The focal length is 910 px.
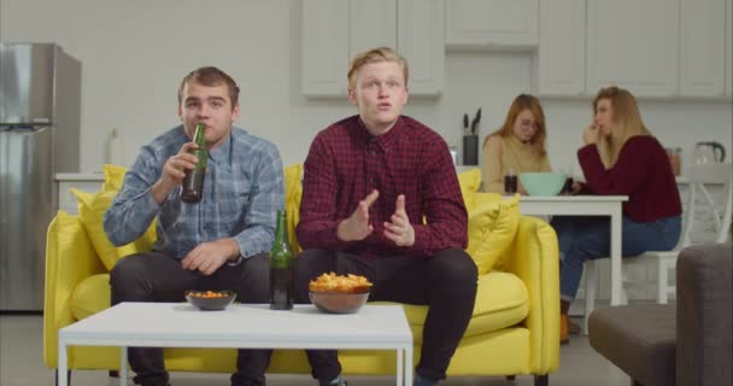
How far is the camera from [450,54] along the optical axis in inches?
232

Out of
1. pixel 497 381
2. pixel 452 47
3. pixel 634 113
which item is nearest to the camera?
pixel 497 381

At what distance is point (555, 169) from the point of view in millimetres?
5918

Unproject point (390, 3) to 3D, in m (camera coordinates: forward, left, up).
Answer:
(5.56, -0.14, 1.16)

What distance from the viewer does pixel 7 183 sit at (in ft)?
16.7

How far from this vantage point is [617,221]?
3.81 meters

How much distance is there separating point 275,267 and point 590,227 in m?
2.30

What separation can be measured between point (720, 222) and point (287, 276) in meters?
2.73

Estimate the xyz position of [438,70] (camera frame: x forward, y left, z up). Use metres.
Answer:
(5.60, -0.44, 0.75)

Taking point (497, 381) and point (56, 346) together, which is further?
point (497, 381)

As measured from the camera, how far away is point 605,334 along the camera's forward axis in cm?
214

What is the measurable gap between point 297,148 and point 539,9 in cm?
176

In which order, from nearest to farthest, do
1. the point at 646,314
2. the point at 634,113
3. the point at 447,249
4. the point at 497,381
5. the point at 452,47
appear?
the point at 646,314, the point at 447,249, the point at 497,381, the point at 634,113, the point at 452,47

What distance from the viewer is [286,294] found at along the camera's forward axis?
2109mm

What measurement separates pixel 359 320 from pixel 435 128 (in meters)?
4.05

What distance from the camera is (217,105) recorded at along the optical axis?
2.66m

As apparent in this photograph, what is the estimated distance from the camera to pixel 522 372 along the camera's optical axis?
2.61m

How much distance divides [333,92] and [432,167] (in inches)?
120

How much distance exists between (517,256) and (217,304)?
112cm

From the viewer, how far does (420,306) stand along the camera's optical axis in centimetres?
254

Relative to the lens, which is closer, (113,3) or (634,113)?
(634,113)

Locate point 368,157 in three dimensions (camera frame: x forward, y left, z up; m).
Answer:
(2.67, -0.01, 0.10)
